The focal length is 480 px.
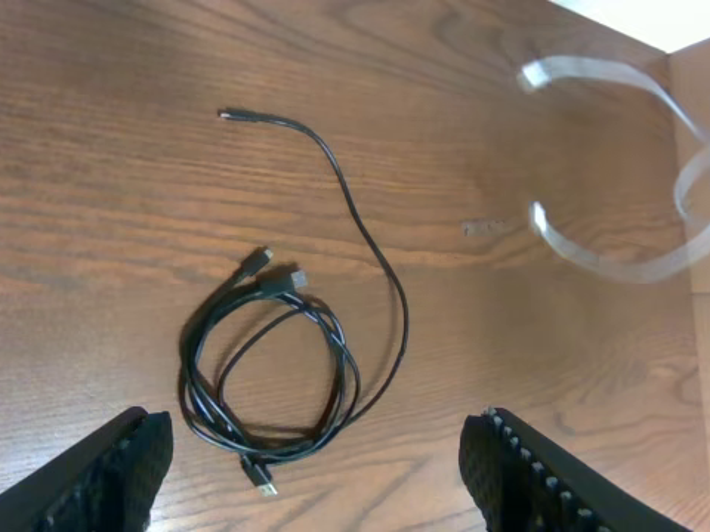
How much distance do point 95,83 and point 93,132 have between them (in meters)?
0.035

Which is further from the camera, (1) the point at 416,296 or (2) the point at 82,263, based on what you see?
(1) the point at 416,296

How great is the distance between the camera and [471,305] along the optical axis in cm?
52.3

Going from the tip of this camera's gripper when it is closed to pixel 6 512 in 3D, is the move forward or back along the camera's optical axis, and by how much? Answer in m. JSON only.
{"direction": "back", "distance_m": 0.040}

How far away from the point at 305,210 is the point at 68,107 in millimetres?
191

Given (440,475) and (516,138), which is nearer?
(440,475)

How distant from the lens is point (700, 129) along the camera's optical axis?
82.8 cm

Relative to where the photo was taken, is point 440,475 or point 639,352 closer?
point 440,475

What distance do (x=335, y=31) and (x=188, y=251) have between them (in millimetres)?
250

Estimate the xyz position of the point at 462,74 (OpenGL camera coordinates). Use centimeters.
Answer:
(11.8, 21.3, -54.4)

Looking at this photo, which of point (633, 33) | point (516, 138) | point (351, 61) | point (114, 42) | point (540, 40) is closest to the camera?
point (114, 42)

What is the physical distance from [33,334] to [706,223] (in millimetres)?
952

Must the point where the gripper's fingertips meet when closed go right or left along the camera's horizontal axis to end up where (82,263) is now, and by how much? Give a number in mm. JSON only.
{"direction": "left", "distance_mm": 174}

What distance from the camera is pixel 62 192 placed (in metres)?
0.302

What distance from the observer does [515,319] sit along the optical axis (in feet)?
1.851

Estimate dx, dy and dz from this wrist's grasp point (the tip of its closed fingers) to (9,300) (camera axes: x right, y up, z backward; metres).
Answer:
(-0.206, 0.012, -0.186)

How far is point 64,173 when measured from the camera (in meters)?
0.303

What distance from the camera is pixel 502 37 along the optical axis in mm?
590

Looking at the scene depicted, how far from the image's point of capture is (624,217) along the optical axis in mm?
728

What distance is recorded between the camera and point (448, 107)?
52.7 cm

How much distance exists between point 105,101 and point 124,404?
0.211 metres

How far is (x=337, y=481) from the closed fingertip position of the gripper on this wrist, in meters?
0.351

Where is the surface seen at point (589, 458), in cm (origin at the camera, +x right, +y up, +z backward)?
(29.8, -24.7, -63.3)

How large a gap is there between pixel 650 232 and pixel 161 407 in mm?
750

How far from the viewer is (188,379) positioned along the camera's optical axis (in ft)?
1.103

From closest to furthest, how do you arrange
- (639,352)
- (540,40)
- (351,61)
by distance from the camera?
(351,61) → (540,40) → (639,352)

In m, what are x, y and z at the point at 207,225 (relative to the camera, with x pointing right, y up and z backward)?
(-0.113, 0.031, -0.359)
